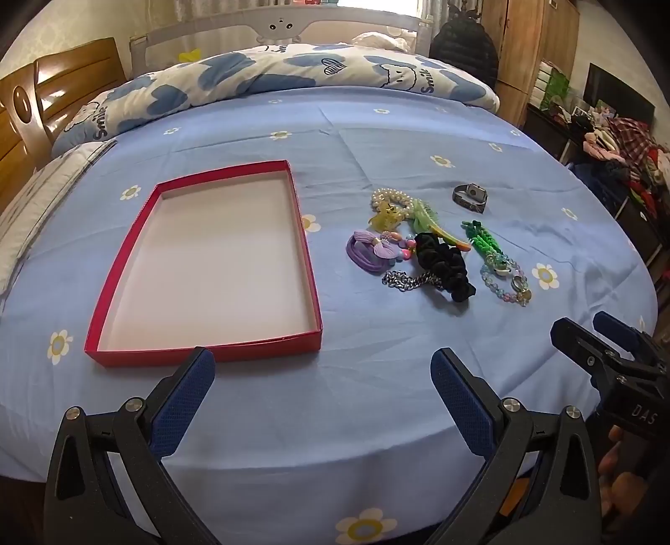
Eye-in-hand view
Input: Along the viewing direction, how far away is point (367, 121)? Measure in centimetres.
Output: 54.3 centimetres
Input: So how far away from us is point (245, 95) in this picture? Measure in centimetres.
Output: 71.0 centimetres
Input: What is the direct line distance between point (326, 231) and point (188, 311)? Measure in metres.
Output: 0.169 metres
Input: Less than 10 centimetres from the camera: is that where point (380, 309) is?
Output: nope
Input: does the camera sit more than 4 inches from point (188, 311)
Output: yep
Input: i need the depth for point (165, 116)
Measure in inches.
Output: 25.3 inches
